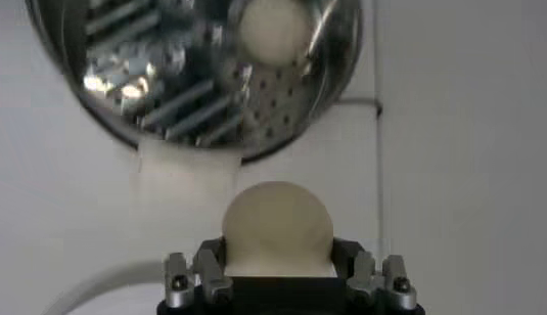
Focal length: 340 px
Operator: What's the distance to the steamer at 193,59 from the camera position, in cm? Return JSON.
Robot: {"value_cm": 35.8}
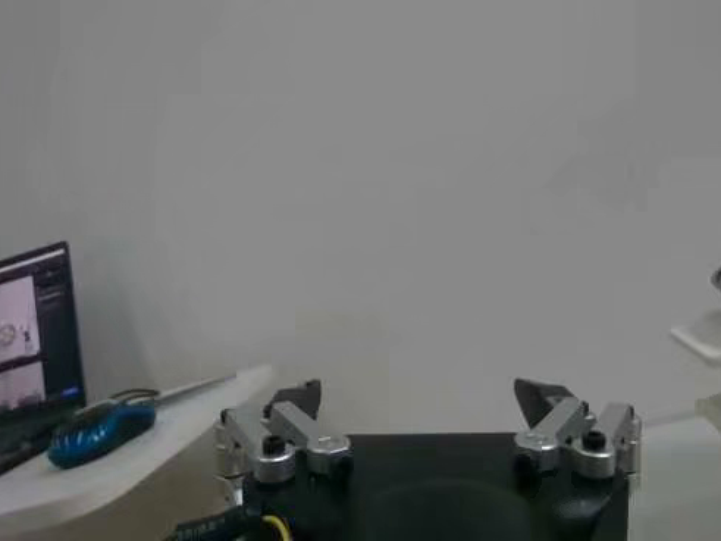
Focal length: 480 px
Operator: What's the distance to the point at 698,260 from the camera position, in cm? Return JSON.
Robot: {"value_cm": 57.4}
